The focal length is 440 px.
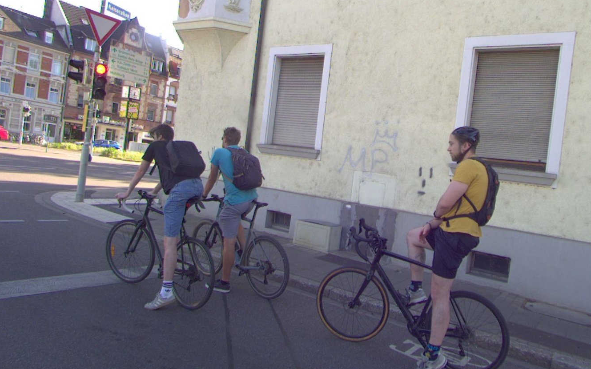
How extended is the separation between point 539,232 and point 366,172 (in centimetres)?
288

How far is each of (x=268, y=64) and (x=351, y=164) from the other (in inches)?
111

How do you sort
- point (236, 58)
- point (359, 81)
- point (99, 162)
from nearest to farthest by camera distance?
point (359, 81)
point (236, 58)
point (99, 162)

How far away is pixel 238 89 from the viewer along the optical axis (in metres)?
9.47

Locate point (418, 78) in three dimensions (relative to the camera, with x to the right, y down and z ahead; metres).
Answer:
(2.02, -1.67, 6.98)

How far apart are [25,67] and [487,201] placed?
61.7 meters

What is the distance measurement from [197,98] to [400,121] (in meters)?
5.09

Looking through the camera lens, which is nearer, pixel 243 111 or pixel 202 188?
pixel 202 188

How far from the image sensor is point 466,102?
255 inches

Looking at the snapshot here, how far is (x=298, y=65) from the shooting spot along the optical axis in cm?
874

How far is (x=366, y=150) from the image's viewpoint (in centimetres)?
753

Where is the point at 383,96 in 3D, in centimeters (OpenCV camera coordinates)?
(152, -145, 735)

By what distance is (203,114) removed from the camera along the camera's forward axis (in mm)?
10126

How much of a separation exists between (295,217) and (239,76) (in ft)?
10.7

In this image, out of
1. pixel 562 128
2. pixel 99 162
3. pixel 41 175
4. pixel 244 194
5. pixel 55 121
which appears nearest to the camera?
pixel 244 194

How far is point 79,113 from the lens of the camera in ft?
195

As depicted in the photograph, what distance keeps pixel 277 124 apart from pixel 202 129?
2.05 meters

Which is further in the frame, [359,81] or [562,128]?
[359,81]

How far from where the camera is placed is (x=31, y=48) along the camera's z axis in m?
54.6

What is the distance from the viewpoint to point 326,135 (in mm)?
8063

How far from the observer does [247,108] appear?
368 inches

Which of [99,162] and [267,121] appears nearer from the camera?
[267,121]

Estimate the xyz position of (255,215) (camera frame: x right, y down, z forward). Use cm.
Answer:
(-44, 34, 518)
